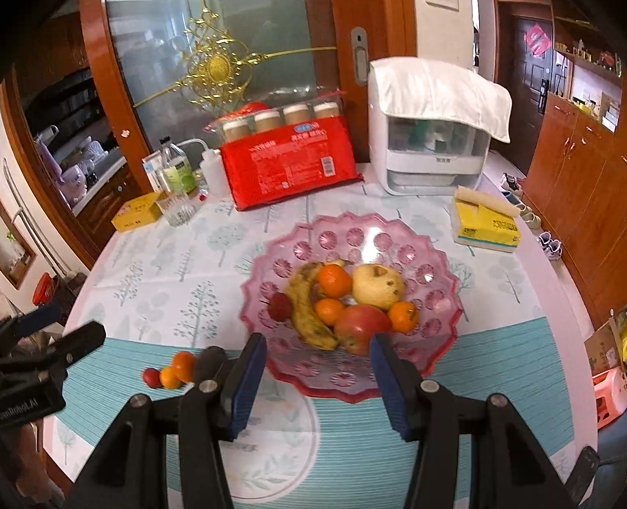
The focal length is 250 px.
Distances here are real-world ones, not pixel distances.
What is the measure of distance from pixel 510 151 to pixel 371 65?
110.46 inches

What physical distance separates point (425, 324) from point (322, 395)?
6.12 inches

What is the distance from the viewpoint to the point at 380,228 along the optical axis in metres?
0.372

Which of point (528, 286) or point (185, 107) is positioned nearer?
point (528, 286)

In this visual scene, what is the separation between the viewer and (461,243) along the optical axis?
0.401 metres

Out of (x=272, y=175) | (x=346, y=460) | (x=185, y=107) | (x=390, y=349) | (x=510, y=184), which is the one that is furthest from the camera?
(x=510, y=184)

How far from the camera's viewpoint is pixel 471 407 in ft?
0.201

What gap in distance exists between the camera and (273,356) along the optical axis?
0.812 ft

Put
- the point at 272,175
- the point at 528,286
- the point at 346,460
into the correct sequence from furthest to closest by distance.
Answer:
the point at 272,175
the point at 528,286
the point at 346,460

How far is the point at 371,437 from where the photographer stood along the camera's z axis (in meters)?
0.223

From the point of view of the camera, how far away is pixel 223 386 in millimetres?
76

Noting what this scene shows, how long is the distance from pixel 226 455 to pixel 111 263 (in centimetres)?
57.4

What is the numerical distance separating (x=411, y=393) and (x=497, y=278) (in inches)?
15.49

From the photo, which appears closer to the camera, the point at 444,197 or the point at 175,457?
the point at 175,457

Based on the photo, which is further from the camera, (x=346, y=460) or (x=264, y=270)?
(x=264, y=270)

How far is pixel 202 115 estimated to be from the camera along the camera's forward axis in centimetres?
57.2

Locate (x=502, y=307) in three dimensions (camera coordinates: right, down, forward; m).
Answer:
(0.302, 0.078, 0.304)

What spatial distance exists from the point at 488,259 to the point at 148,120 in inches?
36.93

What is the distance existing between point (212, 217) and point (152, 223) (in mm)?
217

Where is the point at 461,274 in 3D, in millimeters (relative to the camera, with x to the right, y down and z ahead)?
(247, 29, 359)

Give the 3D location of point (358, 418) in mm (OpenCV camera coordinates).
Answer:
(53, 193, 241)

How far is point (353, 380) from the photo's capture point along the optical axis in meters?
0.228

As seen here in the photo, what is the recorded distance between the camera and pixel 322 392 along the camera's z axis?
21.0 cm
